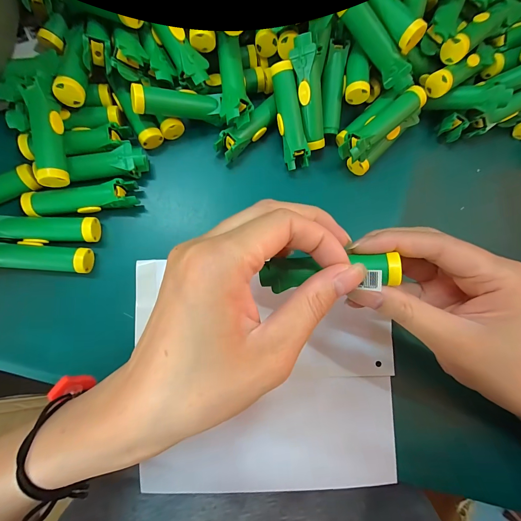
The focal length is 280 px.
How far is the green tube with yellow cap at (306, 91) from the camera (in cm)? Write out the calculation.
Edges: (299, 34), (321, 148)
True size ≈ 9.5 cm
Size in pixels = sqrt((321 - 299)^2 + (148 - 34)^2) = 116 px
Depth = focal length * true size / size in pixels = 280 * 9.5 / 116 = 22.9 cm
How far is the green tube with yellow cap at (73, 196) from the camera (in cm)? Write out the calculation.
Edges: (21, 208), (139, 190)
True size ≈ 9.5 cm
Size in pixels = sqrt((139 - 21)^2 + (208 - 190)^2) = 119 px
Depth = focal length * true size / size in pixels = 280 * 9.5 / 119 = 22.4 cm
